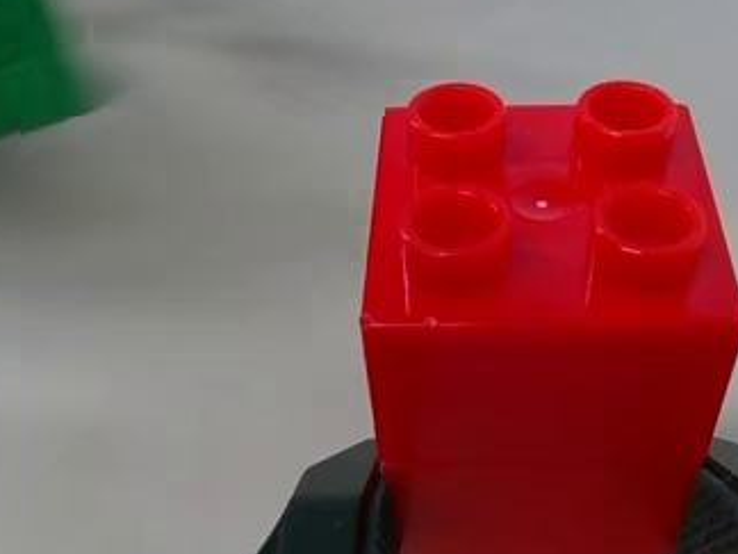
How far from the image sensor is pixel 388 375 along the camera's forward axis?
0.076m

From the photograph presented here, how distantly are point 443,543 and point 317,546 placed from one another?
0.022 meters

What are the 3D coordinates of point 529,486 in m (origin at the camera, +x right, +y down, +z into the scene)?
(0.015, 0.020, 0.083)

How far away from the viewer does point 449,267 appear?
0.239 feet

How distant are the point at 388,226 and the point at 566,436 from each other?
2.5 centimetres

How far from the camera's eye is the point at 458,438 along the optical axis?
0.263ft

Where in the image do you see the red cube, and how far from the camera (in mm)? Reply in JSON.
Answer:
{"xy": [552, 318], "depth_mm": 72}

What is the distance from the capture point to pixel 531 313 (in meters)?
0.072

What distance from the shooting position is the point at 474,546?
90mm

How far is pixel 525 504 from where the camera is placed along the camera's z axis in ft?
0.277

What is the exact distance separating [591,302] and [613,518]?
0.026 m

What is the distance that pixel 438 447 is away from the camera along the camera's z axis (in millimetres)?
81

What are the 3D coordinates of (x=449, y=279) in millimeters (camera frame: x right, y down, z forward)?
(7, 0, 73)

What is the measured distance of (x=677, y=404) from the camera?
75 millimetres
